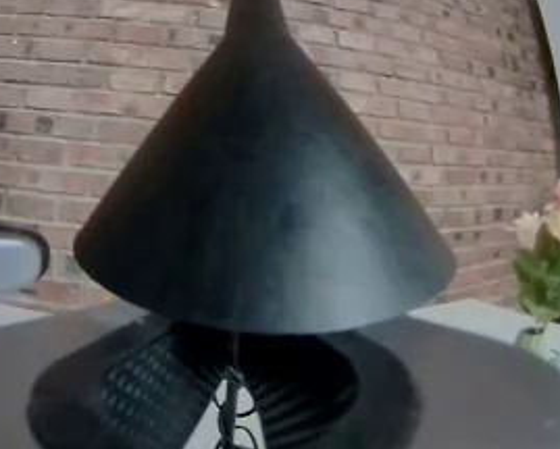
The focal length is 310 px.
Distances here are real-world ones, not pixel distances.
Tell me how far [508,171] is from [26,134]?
4.581 feet

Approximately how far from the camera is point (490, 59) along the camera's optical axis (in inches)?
36.20

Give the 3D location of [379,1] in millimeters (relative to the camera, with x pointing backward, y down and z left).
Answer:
(-751, -626, -319)

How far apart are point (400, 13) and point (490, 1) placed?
1.743ft

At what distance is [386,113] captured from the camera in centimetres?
78.8

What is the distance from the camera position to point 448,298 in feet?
3.026

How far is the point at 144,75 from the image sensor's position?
1.917 feet

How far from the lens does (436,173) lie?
86.2 cm

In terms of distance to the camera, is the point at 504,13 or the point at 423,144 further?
the point at 504,13

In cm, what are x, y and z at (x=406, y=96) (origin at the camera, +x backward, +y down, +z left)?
(-80.7, -33.4, -36.4)

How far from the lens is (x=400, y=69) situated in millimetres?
792

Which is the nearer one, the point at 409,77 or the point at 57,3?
the point at 57,3

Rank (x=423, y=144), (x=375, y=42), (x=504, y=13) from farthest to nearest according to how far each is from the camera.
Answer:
1. (x=504, y=13)
2. (x=423, y=144)
3. (x=375, y=42)

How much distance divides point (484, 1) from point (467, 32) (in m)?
0.227

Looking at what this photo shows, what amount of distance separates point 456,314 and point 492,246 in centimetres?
33.4

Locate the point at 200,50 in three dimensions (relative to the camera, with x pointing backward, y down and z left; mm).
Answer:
(-614, -384, 176)

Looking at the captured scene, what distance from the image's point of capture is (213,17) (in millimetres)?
610

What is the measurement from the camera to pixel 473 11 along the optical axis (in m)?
0.884

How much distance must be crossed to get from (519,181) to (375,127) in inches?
25.25

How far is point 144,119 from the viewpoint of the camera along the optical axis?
600mm

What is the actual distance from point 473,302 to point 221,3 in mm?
1039

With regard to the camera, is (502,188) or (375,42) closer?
(375,42)

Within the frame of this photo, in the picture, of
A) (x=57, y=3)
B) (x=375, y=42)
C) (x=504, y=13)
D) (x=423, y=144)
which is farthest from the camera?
(x=504, y=13)
